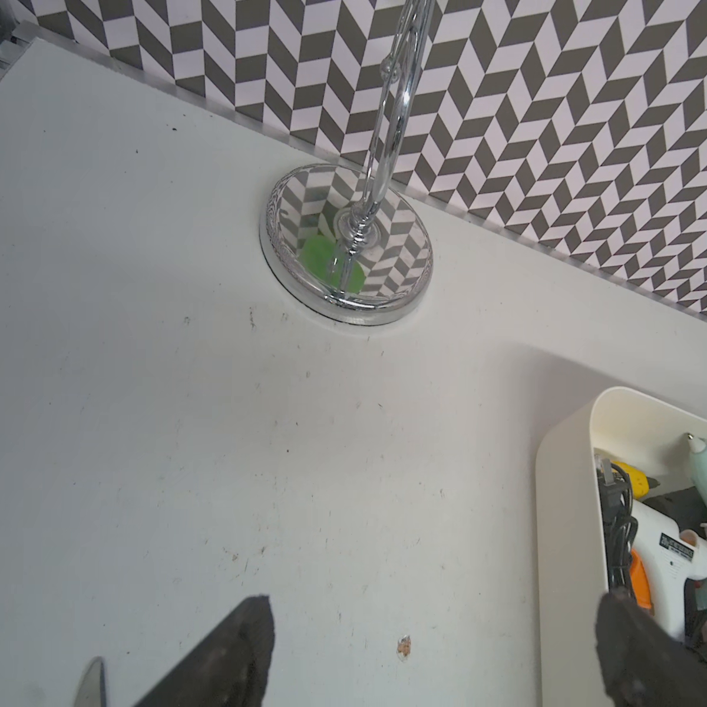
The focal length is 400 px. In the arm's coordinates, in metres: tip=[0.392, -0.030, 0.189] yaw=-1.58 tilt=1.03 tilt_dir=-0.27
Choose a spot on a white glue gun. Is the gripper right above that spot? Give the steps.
White glue gun: at (674, 553)
Where the gripper would land: (283, 598)
Error right in the image: about 0.270 m
Error up in the image: about 0.028 m
Image right, in the arm's axes = (cos(yaw), sin(yaw)) = (cos(-1.58), sin(-1.58)) = (-0.009, -1.000)
Image up, in the arm's axes = (-sin(yaw), cos(yaw)) = (1.000, -0.009)
Move = error right * image right + error up * image up = 0.270 * (-0.009, -1.000) + 0.028 * (1.000, -0.009) = (0.026, -0.270) m
New position = tip + move = (0.392, -0.030) + (0.026, -0.270) = (0.418, -0.300) m
Length of the move = sqrt(0.026^2 + (-0.270)^2) = 0.271 m
Lined up (within 0.02 m)? 0.271 >= 0.02, so no
